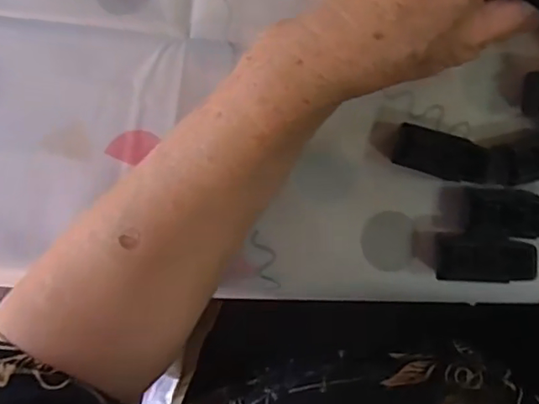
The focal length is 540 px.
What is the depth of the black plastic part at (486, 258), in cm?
28.2
